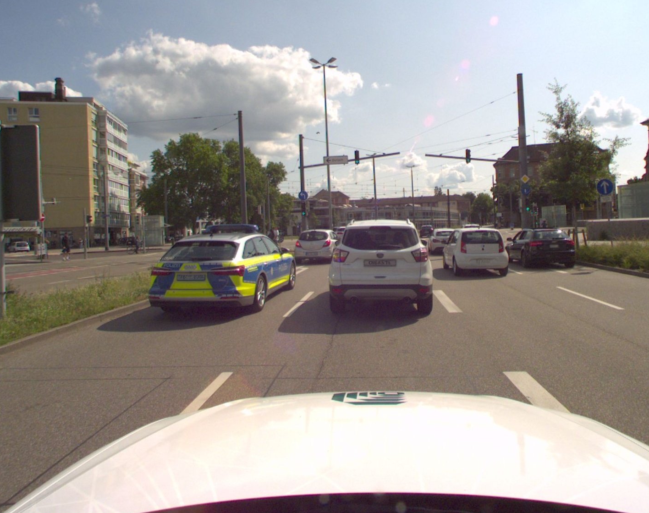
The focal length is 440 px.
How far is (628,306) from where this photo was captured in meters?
7.78

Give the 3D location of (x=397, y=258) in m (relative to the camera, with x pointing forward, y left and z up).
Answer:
(7.07, -1.19, -0.02)

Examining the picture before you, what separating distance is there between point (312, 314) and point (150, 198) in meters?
77.9

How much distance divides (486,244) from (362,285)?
696 cm

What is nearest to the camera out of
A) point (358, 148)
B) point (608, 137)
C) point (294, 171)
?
point (608, 137)

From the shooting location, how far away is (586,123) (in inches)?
677

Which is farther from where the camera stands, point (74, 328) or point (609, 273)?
point (609, 273)

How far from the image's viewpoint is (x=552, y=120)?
18.2 metres

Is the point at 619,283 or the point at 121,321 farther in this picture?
the point at 619,283

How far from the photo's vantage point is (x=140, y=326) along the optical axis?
7449 millimetres

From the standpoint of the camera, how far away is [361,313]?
7611mm

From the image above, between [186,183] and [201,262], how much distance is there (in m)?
77.2

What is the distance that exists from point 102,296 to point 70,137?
2920 inches

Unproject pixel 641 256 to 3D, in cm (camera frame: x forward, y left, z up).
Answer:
(1289, -978, -2)

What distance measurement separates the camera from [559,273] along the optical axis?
13.2 meters

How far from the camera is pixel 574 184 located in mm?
17334

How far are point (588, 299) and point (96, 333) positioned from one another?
28.8ft

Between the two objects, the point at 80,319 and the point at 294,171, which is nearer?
the point at 80,319

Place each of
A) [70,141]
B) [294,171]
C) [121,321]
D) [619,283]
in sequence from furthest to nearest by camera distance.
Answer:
1. [70,141]
2. [294,171]
3. [619,283]
4. [121,321]

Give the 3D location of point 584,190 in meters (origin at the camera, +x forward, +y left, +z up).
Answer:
(18.60, -11.54, 2.86)

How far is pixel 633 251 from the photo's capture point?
1340 centimetres

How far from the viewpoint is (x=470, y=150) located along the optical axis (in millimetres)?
26255

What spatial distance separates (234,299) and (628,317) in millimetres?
6393
